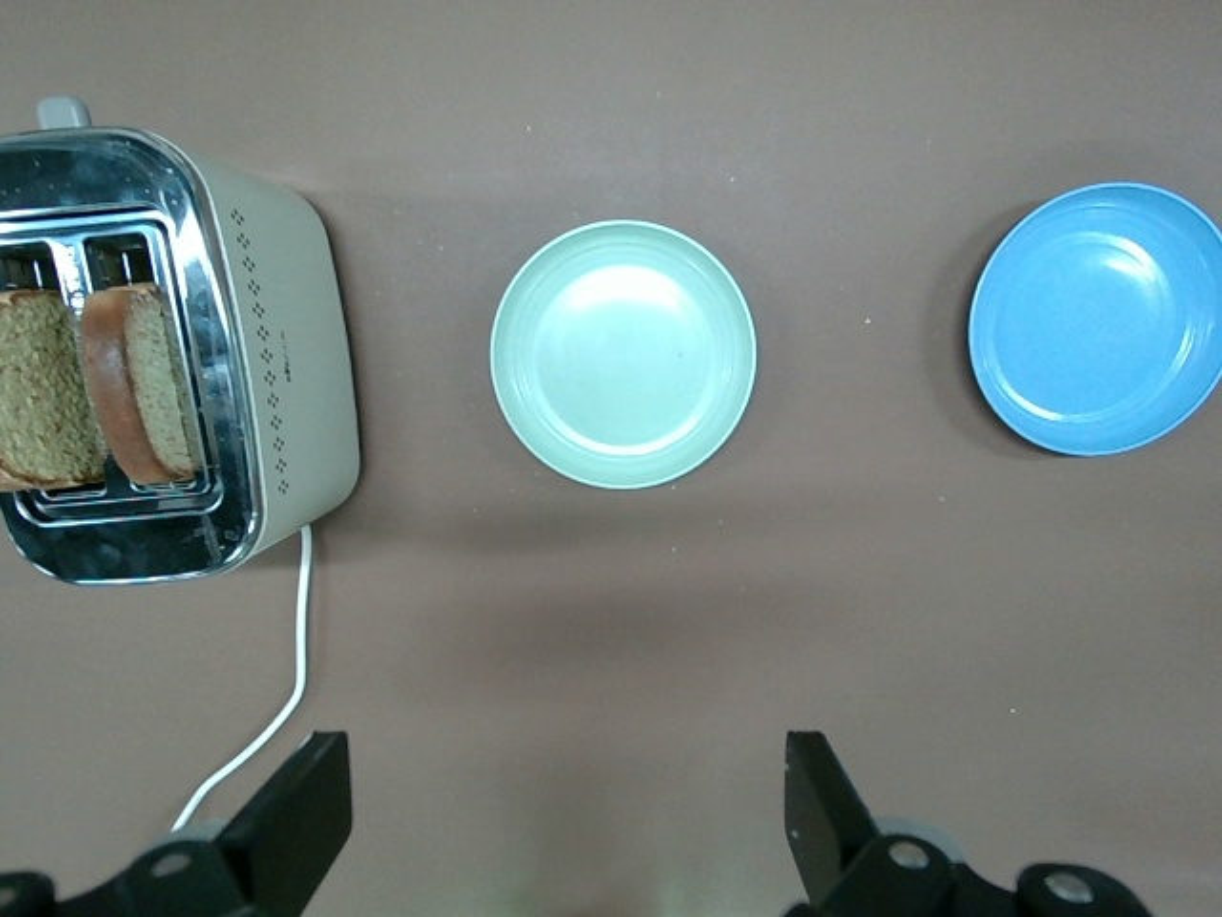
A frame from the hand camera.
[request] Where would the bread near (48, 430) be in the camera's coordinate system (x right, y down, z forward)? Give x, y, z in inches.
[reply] (-12.3, -0.8, 15.8)
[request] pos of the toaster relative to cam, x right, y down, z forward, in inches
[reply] (-10.7, -5.4, 15.2)
